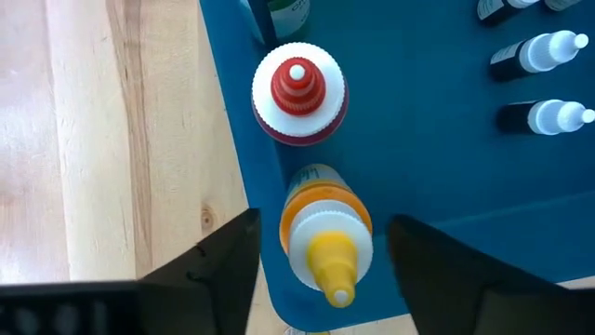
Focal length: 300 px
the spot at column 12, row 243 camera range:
19.4 centimetres
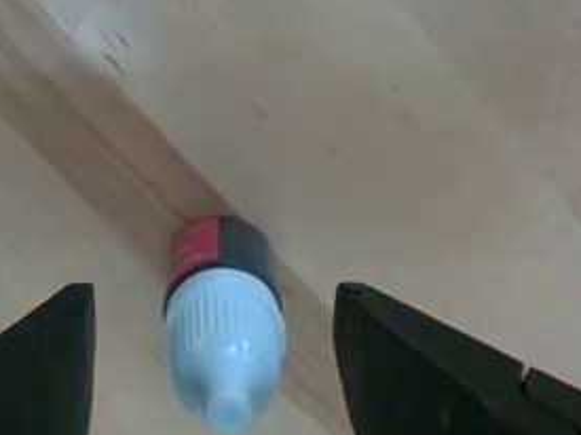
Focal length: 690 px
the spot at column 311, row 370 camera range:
13.8 centimetres
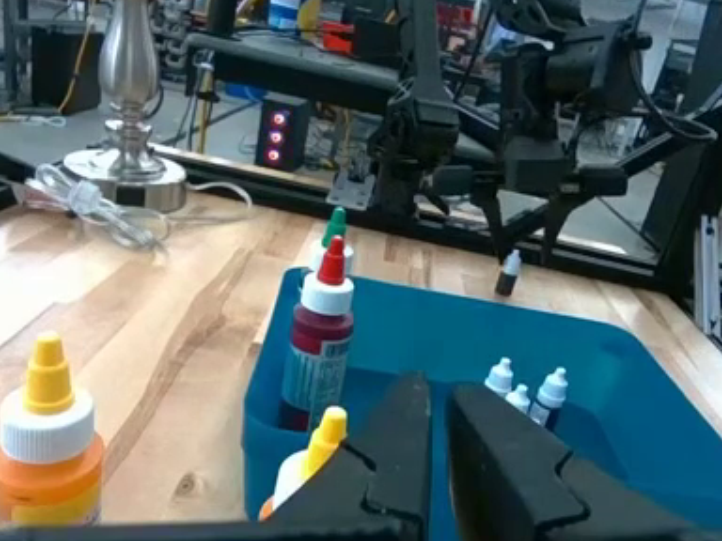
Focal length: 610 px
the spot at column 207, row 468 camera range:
37.8 centimetres
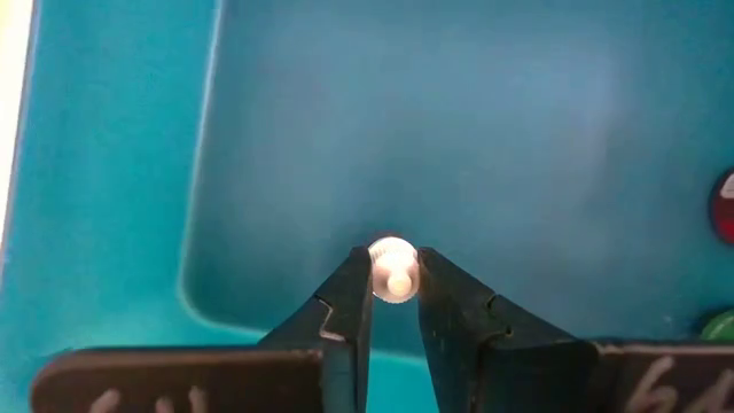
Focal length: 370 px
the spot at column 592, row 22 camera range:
13.9 centimetres
